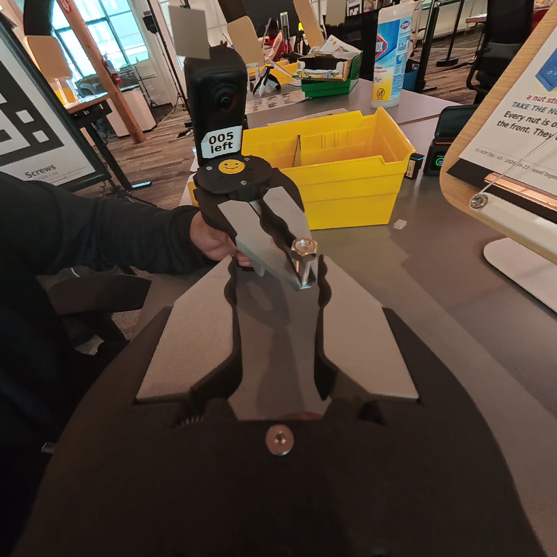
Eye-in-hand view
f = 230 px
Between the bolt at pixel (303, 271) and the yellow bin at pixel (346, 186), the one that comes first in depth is the bolt.
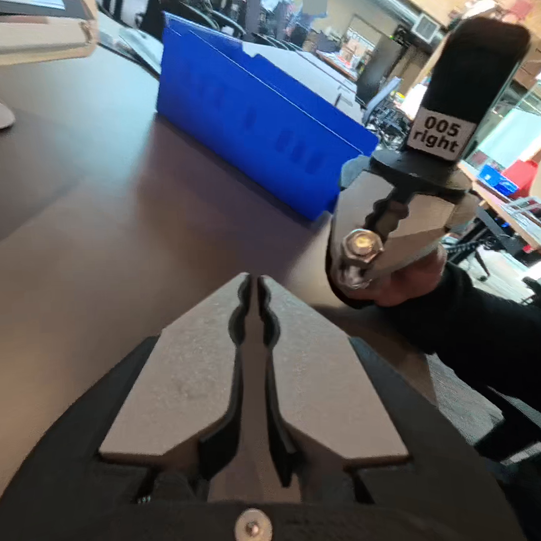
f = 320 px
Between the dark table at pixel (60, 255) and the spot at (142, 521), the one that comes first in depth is the spot at (142, 521).
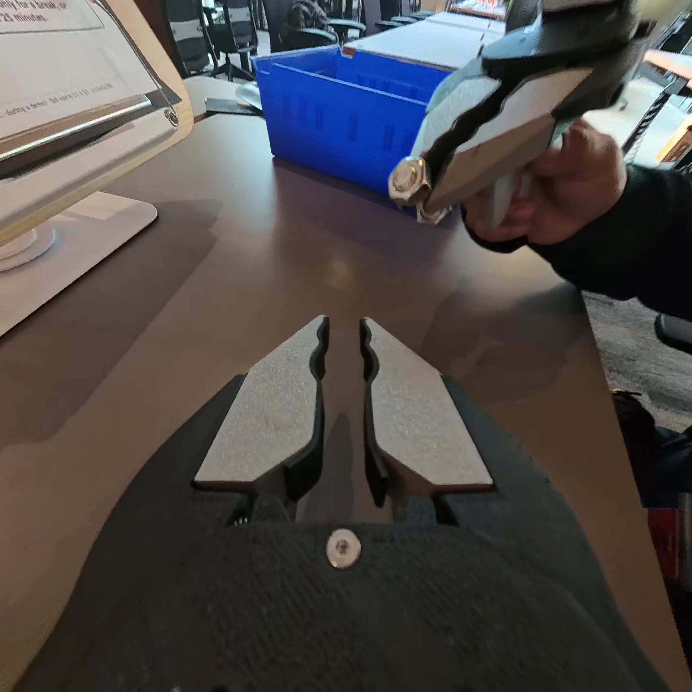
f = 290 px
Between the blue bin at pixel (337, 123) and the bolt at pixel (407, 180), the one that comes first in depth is the bolt.
